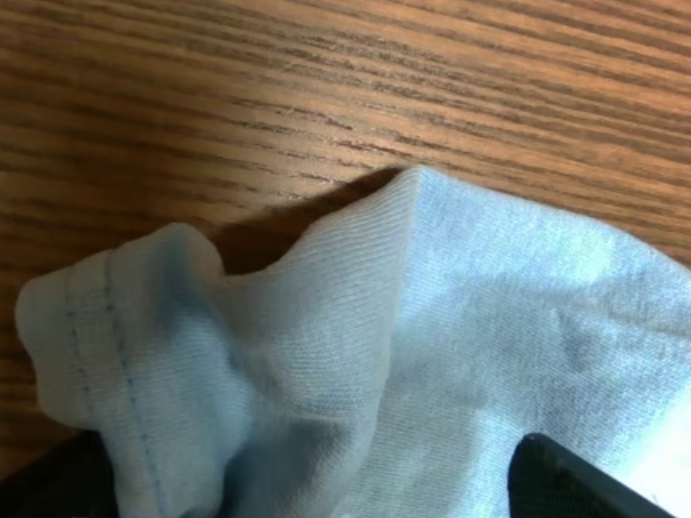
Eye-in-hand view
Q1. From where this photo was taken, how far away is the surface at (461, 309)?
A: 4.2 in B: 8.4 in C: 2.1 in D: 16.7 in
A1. A

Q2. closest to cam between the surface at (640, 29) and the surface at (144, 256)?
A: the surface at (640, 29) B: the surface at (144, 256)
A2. B

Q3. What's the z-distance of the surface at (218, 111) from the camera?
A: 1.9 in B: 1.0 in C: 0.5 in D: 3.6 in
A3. D

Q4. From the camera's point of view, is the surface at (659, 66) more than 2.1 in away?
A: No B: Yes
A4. B

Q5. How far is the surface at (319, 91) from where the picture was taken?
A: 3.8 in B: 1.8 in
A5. A

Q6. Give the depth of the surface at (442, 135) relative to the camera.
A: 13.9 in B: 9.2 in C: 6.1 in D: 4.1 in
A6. D

